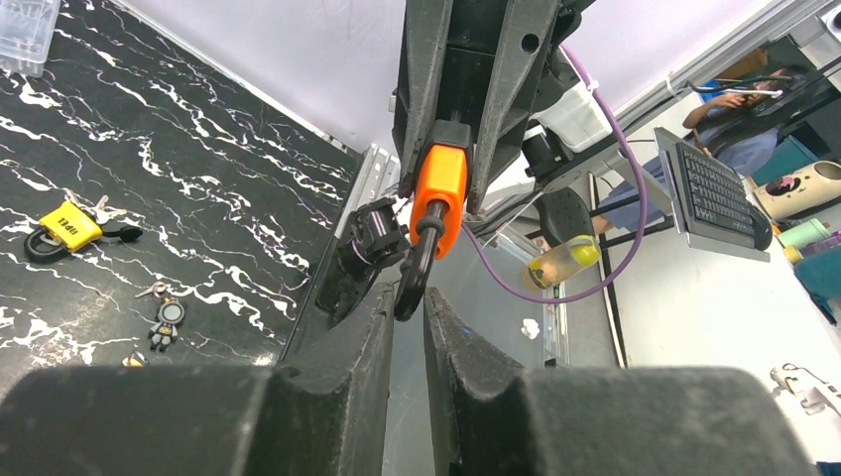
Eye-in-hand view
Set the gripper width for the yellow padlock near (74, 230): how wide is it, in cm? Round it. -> 5 centimeters
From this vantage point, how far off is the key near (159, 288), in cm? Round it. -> 51 centimeters
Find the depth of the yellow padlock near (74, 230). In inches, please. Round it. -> 18 inches
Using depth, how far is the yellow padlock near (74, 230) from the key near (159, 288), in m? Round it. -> 0.11 meters
